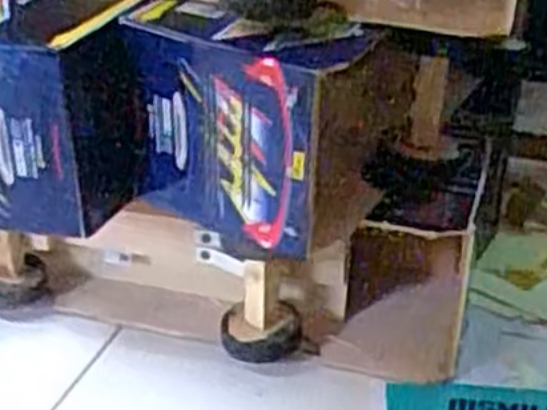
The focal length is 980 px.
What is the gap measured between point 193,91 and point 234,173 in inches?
2.37

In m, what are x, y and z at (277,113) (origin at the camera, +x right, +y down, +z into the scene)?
(0.002, -0.055, 0.589)

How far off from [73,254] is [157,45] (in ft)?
0.844

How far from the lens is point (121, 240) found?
78.4 cm

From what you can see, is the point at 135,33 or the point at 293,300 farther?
the point at 293,300

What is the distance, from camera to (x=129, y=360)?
2.443 feet

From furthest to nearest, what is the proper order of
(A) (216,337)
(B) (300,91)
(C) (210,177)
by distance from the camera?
1. (A) (216,337)
2. (C) (210,177)
3. (B) (300,91)

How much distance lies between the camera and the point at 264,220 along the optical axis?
0.632 meters

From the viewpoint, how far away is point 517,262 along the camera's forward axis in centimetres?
85.7

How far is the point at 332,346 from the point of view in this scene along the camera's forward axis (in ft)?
2.489

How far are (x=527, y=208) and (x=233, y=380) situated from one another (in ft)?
1.169

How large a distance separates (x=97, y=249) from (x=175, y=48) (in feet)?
0.808

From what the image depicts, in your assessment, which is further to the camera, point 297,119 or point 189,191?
point 189,191

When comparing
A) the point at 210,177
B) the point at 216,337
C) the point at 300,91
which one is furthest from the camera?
the point at 216,337

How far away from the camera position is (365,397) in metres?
0.715

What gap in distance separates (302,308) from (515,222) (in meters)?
0.250

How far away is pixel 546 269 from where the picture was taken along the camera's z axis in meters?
0.862

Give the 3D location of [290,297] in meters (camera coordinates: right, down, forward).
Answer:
(0.014, 0.074, 0.777)

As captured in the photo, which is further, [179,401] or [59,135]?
[179,401]

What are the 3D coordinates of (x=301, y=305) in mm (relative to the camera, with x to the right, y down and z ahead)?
(22, 81, 782)

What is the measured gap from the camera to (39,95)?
0.597 metres

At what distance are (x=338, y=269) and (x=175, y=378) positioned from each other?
149 millimetres

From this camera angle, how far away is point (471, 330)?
78.7cm
